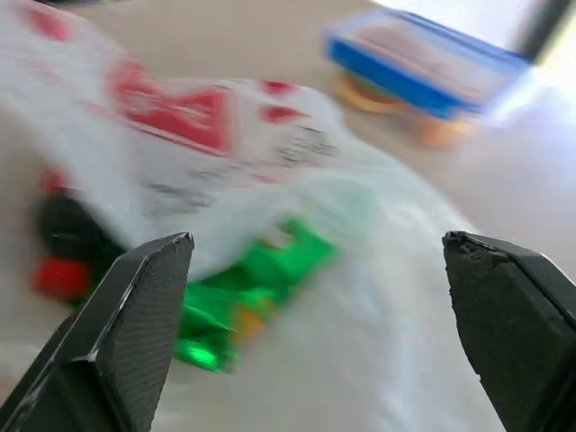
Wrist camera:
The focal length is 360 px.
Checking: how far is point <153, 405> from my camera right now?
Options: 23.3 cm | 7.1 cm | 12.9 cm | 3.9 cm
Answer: 7.1 cm
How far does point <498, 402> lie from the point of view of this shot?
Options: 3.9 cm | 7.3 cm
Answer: 7.3 cm
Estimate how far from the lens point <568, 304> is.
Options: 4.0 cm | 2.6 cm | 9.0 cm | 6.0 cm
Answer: 6.0 cm
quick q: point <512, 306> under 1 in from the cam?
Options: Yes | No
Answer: No
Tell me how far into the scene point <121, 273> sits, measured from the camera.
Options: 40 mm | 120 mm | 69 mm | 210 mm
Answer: 69 mm
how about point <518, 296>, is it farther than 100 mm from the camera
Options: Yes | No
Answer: No
